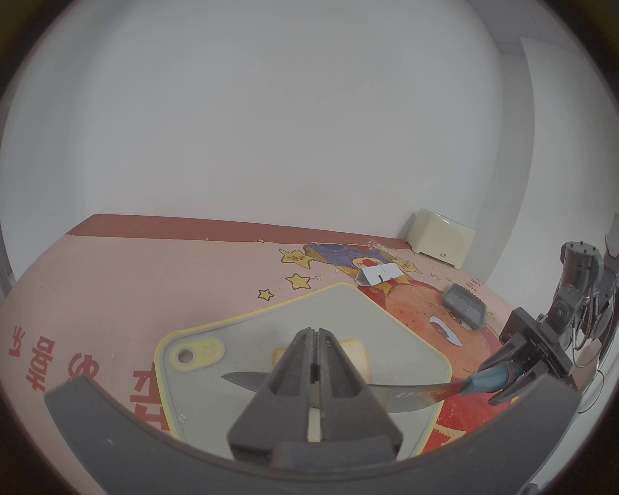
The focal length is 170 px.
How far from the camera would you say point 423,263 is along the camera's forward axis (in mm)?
472

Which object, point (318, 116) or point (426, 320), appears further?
point (318, 116)

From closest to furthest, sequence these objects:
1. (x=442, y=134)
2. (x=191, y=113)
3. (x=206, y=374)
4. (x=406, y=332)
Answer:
(x=206, y=374)
(x=406, y=332)
(x=191, y=113)
(x=442, y=134)

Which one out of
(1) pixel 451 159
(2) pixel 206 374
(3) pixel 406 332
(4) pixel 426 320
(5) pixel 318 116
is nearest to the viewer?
(2) pixel 206 374

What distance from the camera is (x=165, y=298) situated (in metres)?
0.147

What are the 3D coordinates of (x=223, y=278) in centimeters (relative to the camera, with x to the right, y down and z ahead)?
(-11.4, 4.3, 20.7)

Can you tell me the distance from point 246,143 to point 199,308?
338 millimetres

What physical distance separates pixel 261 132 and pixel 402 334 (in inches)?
17.71

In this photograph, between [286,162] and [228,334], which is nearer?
[228,334]

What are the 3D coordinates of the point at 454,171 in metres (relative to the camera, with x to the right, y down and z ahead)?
(0.700, -0.363, 0.614)

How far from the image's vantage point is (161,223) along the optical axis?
28.5 cm

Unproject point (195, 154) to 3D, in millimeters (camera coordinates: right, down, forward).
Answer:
(-243, -197, 290)

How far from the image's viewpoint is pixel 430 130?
0.473m

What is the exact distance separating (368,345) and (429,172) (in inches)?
28.00

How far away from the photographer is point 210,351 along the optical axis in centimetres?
11.5

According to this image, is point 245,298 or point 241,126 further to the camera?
point 241,126

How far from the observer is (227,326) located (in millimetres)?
144

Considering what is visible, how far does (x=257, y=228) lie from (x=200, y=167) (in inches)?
7.54

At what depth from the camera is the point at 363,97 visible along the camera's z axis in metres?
0.353

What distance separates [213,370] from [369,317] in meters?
0.184

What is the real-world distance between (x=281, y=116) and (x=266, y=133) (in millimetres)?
52

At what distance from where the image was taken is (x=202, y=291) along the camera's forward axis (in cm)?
17.6

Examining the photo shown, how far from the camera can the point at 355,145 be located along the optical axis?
1.354ft
